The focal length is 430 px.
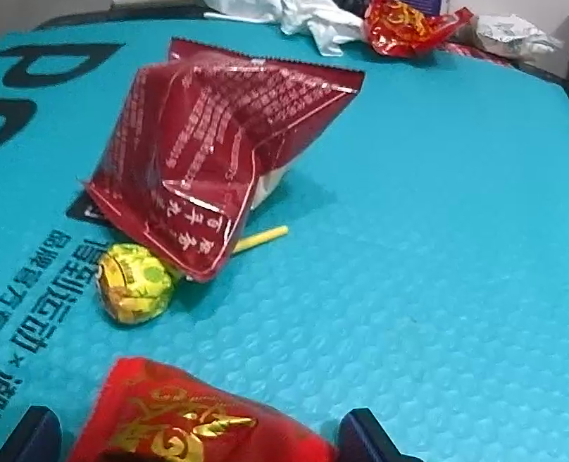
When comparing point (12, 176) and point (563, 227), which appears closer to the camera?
point (563, 227)

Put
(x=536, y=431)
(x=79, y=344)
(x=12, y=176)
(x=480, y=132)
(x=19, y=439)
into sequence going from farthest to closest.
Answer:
(x=480, y=132)
(x=12, y=176)
(x=79, y=344)
(x=536, y=431)
(x=19, y=439)

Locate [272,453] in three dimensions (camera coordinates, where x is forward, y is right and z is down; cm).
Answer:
(9.1, -0.1, 5.1)

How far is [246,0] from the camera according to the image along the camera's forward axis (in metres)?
0.34

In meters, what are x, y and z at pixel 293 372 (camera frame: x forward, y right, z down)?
(0.133, 0.004, 0.045)

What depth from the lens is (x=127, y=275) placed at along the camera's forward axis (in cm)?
13.3

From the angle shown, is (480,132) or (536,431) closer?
(536,431)

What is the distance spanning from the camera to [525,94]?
27.7cm

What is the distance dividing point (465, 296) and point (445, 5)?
0.29 metres

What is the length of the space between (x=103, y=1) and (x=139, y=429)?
532 mm

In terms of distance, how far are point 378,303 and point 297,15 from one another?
9.63 inches

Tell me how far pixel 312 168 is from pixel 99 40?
0.27 meters

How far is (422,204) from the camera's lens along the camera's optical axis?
18.9 centimetres

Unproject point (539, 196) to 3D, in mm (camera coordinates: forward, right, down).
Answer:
(195, 132, -22)

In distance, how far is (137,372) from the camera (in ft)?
0.39

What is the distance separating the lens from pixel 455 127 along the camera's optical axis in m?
0.24

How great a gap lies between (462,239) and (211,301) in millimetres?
107

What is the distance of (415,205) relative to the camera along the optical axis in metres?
0.19

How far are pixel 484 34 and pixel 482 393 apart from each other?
30.2 cm

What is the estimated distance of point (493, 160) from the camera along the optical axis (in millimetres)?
215

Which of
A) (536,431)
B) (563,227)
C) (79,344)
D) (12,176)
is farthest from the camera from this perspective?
(12,176)

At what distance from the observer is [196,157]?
0.459 feet

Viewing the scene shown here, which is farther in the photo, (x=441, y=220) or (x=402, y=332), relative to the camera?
(x=441, y=220)
